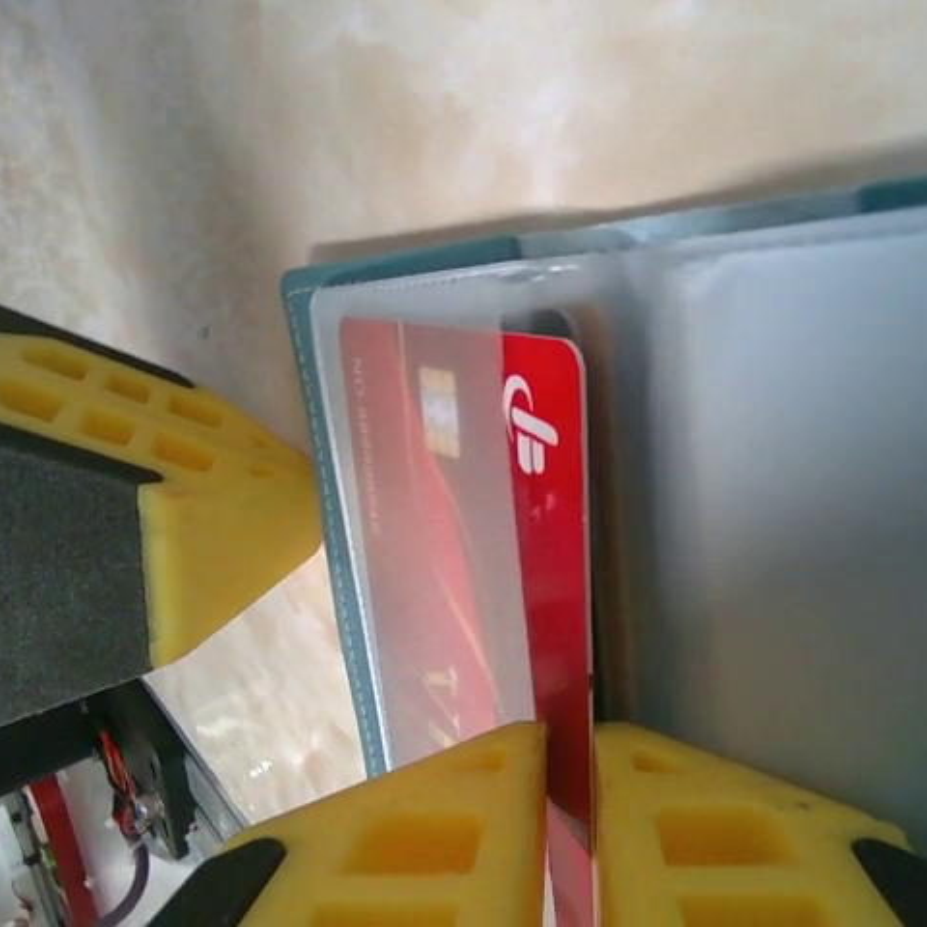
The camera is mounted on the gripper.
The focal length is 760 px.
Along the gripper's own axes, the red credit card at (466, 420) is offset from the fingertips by 0.5 inches to the left, 1.4 inches up and 0.9 inches forward.
